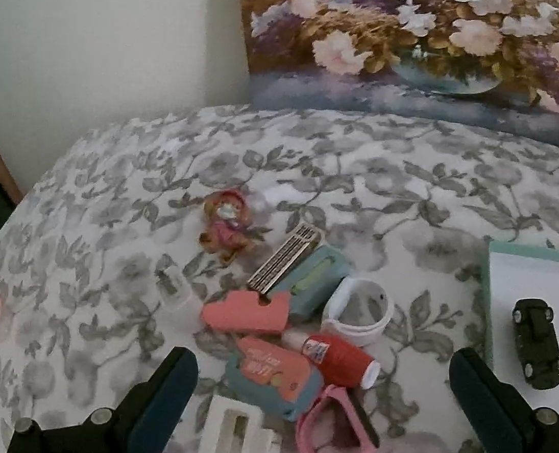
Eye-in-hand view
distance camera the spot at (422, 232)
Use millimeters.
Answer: 277 millimeters
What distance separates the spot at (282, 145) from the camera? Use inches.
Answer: 16.7 inches
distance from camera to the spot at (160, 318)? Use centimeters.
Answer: 26.6 centimeters
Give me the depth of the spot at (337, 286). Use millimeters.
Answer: 244 millimeters
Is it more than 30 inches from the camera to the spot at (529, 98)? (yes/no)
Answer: no
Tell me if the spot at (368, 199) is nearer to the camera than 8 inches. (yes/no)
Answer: no
